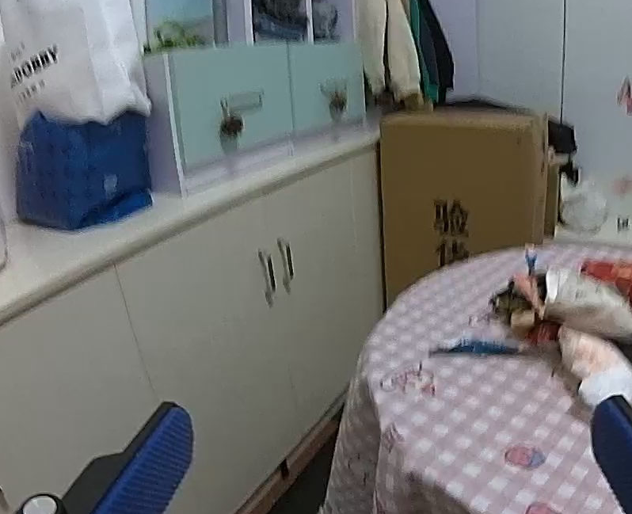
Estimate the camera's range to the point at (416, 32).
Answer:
Approx. 1.441 m.
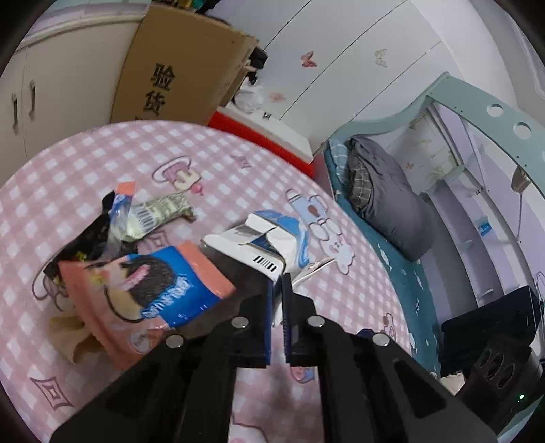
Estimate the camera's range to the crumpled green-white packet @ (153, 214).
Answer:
Approx. 0.126 m.
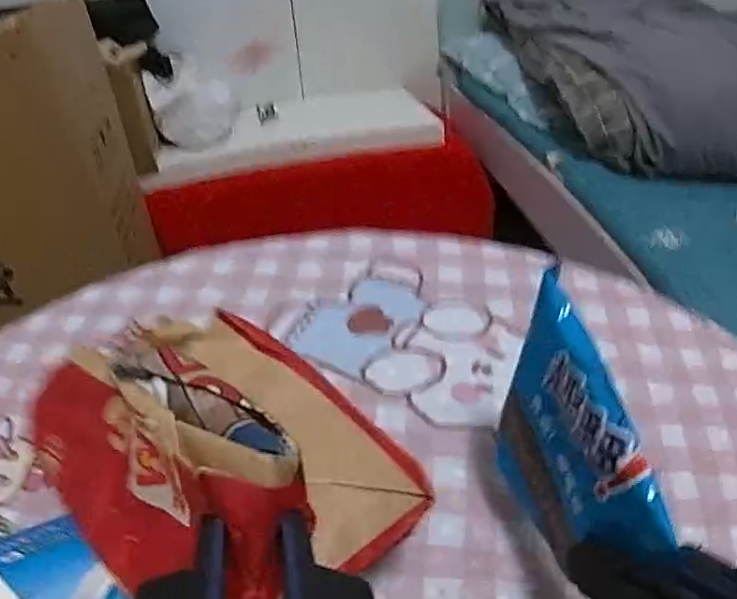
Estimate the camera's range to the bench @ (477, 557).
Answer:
Approx. 0.178 m.
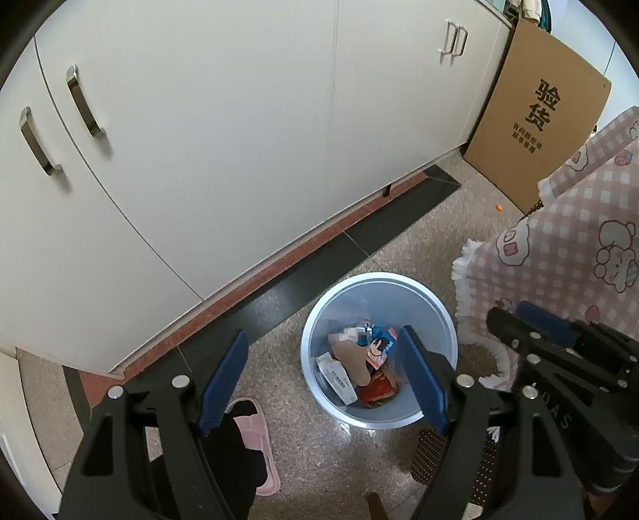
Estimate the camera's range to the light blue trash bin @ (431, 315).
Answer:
Approx. 0.385 m.
